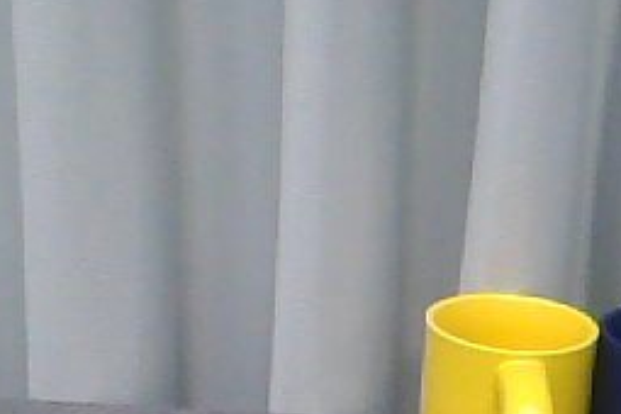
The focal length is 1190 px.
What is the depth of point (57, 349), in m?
0.67
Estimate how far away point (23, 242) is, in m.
0.66
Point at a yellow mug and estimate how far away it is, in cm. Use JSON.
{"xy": [507, 359], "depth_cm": 57.2}
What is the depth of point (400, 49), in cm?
62.0
